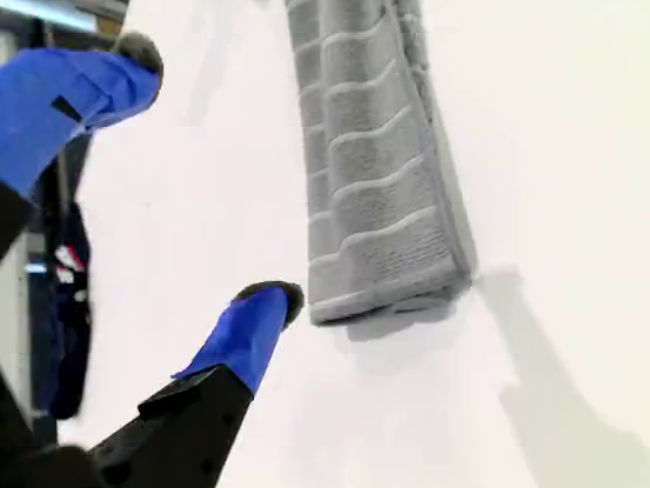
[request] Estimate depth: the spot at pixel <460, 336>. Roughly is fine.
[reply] 22 centimetres
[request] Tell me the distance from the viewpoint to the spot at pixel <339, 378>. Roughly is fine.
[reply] 27 centimetres
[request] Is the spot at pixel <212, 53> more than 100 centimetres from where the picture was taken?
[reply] no
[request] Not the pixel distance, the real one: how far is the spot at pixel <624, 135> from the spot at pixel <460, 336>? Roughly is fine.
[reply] 10 centimetres
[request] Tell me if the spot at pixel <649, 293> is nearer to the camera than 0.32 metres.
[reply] yes
